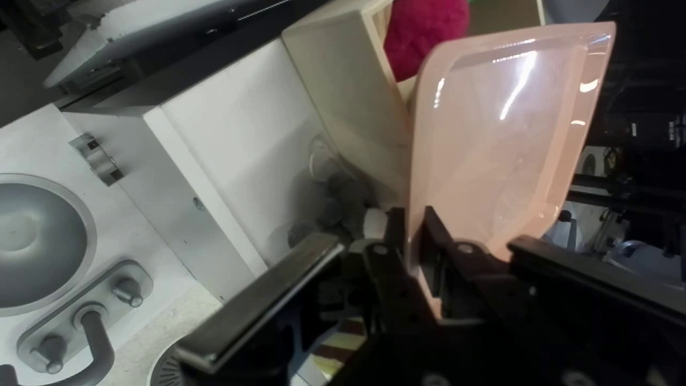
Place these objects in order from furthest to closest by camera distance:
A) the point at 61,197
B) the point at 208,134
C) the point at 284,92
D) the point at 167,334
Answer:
the point at 167,334 > the point at 61,197 > the point at 284,92 > the point at 208,134

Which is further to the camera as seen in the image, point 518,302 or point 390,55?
point 390,55

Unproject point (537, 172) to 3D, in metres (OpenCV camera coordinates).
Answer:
(0.113, -0.012, 0.230)

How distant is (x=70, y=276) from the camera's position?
1.552 ft

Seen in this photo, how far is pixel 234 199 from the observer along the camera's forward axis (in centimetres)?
18.9

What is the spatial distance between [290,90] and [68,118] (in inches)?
13.91

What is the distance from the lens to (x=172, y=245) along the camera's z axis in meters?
0.471

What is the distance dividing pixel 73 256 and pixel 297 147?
1.367ft

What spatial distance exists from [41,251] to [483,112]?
52.7cm

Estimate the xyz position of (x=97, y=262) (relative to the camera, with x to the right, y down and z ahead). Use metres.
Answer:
(-0.305, 0.086, 0.489)

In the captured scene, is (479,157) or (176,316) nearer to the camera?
(479,157)

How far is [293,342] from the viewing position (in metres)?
0.095

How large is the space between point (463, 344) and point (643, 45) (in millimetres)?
2052

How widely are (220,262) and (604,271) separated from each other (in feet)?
0.717

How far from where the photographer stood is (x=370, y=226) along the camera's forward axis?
0.662 ft

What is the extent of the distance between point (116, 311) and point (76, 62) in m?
0.376

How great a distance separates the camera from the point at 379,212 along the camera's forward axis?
0.206 metres

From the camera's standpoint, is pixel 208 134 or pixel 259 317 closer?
pixel 259 317

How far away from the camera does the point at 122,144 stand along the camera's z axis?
0.826 ft

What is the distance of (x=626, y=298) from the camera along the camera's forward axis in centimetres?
10.2

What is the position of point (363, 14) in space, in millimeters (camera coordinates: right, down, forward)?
(8, -66, 146)

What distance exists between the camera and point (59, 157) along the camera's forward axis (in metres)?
0.451

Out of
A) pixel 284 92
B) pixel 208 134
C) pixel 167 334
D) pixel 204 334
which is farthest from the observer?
pixel 167 334
